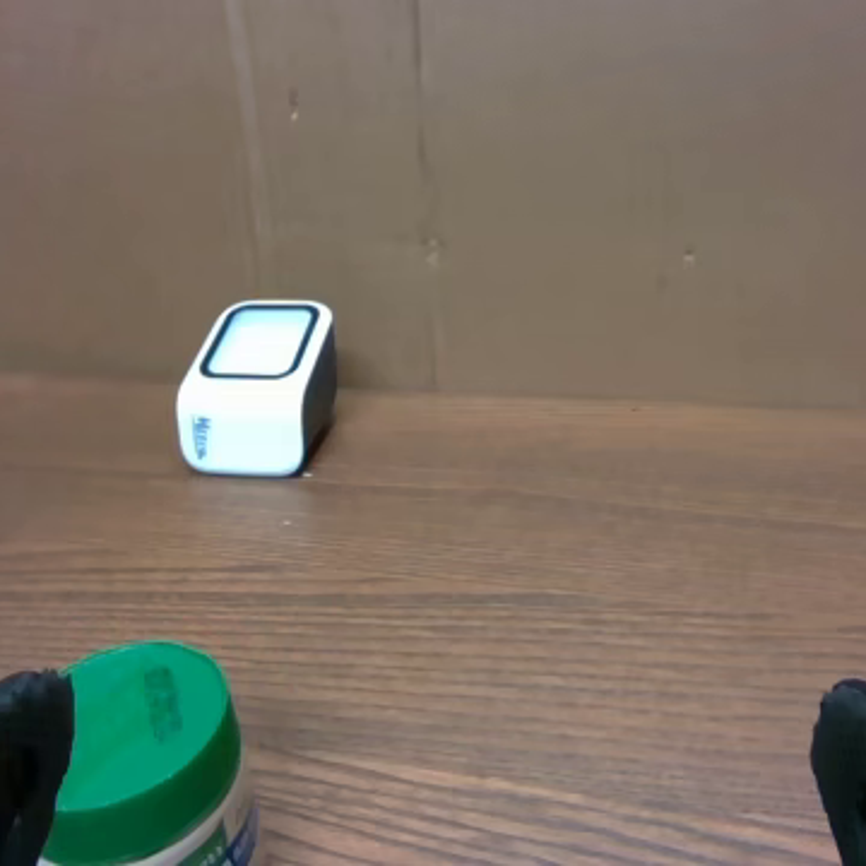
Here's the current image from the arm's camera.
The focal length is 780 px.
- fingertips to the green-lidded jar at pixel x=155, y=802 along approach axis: 8 cm
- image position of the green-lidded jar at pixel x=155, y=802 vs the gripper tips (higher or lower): Lower
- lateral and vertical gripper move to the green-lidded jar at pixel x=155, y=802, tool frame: Left 8 cm; down 11 cm
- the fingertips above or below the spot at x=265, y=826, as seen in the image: Above
